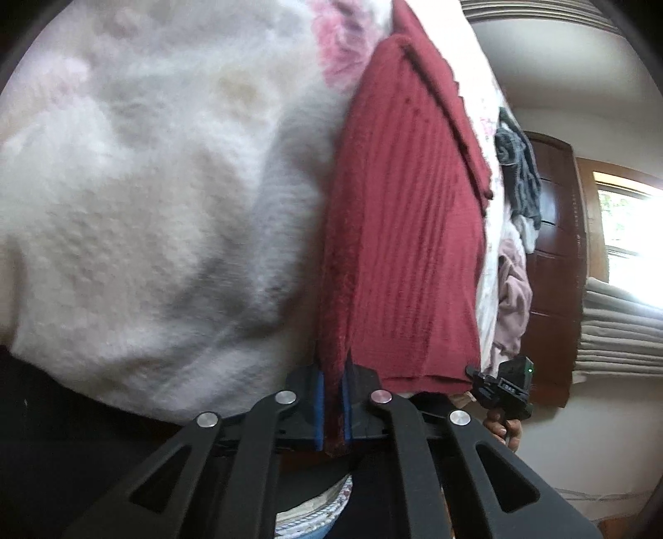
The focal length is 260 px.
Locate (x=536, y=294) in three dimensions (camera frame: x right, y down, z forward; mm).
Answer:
(1086, 64, 1025)

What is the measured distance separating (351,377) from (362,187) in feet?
0.296

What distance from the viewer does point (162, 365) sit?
85 millimetres

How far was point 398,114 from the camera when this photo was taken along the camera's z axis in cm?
18.3

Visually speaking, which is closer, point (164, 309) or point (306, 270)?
point (164, 309)

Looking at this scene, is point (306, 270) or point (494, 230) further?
point (494, 230)

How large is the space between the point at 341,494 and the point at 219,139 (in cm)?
41.9

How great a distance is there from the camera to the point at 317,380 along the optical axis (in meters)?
0.092

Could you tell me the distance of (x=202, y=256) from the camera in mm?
92

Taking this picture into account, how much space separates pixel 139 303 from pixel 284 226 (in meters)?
0.075

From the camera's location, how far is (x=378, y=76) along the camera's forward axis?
14.2 centimetres

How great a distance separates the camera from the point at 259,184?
104mm

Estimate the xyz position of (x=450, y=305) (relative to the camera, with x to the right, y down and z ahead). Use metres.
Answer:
(0.169, 0.033, 0.335)

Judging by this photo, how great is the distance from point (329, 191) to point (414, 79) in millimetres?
204

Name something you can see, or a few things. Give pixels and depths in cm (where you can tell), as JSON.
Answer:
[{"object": "dark wooden door", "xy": [555, 248]}, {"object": "fluffy white blanket", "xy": [145, 207], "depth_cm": 7.0}, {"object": "bright window", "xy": [630, 231]}, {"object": "dark red ribbed knit garment", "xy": [406, 231], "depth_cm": 21.4}]

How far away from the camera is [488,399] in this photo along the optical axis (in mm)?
377

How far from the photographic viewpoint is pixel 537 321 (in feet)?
3.264

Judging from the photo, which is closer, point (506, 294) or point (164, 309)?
point (164, 309)
